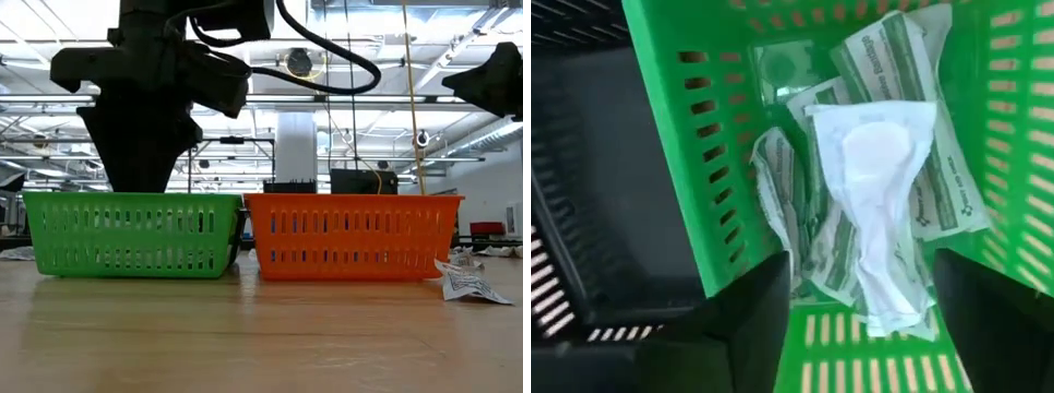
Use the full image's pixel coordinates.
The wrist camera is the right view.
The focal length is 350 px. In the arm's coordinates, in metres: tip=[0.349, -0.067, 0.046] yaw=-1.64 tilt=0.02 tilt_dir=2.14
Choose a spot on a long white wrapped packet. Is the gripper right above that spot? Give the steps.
Long white wrapped packet: pixel (875, 208)
Where the gripper would land: (858, 248)
Error right in the image ≈ 0.006 m
Error up in the image ≈ 0.014 m
Image right, in the arm's axes = (cos(yaw), sin(yaw)) = (cos(-1.64), sin(-1.64)) = (-0.069, -0.998)
Image up, in the arm's axes = (-sin(yaw), cos(yaw)) = (0.998, -0.069)
Move = error right × image right + error up × image up = 0.006 × (-0.069, -0.998) + 0.014 × (0.998, -0.069) = (0.014, -0.007) m
Target = tip + move = (0.349, -0.067) + (0.014, -0.007) = (0.363, -0.074) m
Distance to move = √(0.014² + (-0.007)²) = 0.016 m
Lined up (within 0.02 m)? 0.016 < 0.02, so yes
